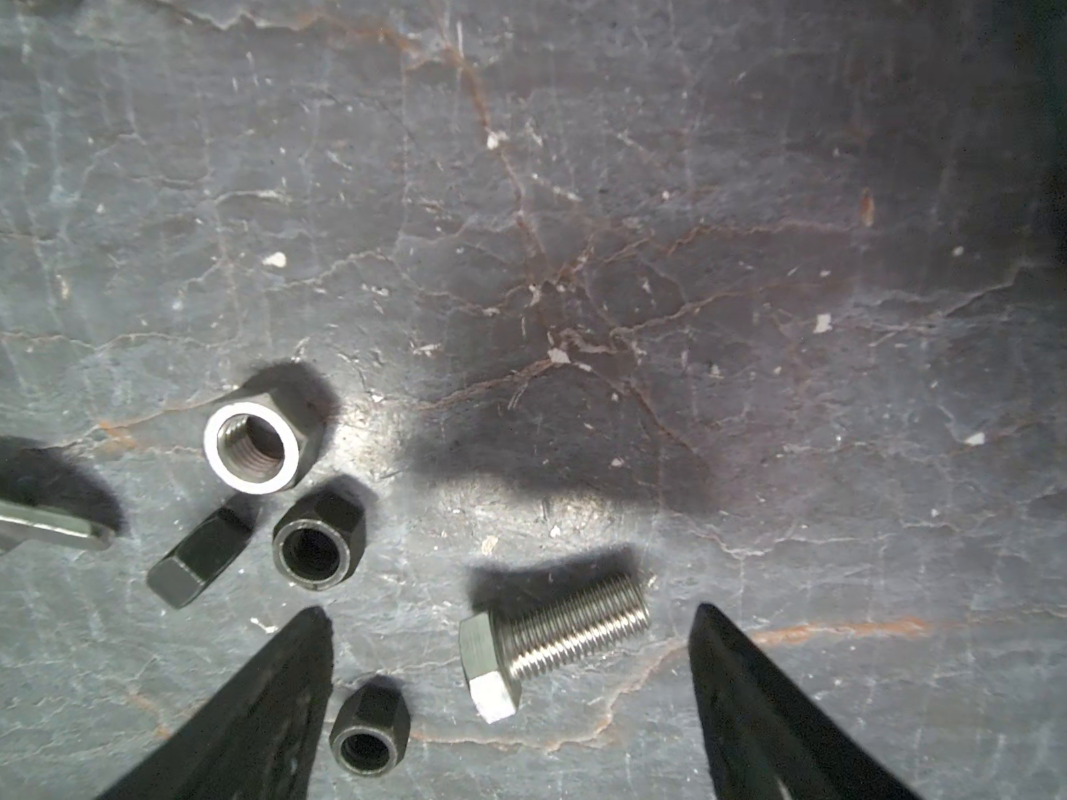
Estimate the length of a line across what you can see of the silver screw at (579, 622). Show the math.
Real size ≈ 5.0 cm
Opposite edges: (465, 677), (644, 592)
Apparent size = √((644 − 465)² + (677 − 592)²) = 198 px
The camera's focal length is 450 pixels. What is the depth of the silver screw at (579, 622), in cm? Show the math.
Depth = focal length × real size / apparent size = 450 × 5.0 / 198 = 11.4 cm
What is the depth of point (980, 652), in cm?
13.4
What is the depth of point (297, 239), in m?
0.106
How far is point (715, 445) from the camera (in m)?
0.118
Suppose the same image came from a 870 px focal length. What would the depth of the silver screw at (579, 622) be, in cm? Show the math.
Depth = focal length × real size / apparent size = 870 × 5.0 / 198 = 22.0 cm
